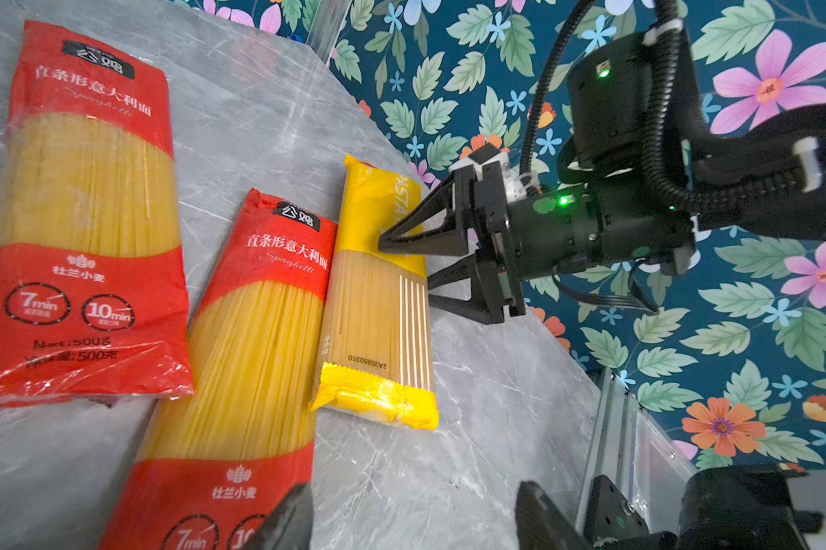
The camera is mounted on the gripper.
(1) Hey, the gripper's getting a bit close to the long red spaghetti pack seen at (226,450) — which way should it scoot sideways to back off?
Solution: Right
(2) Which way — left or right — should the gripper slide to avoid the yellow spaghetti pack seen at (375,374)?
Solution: Right
